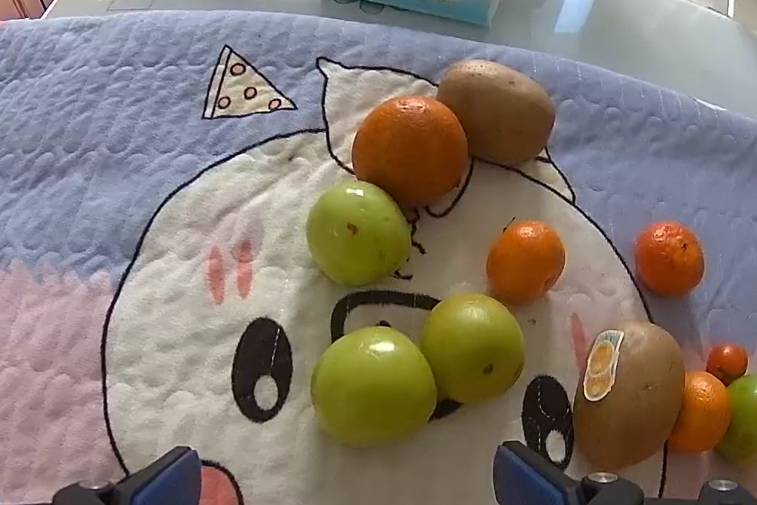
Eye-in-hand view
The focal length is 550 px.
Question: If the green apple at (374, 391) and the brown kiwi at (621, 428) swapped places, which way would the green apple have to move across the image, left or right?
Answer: Right.

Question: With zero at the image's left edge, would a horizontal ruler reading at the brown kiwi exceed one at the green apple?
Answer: Yes.

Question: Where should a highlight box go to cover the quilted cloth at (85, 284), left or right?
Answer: Left.

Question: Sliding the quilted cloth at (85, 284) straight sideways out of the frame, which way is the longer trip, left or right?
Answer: Right.

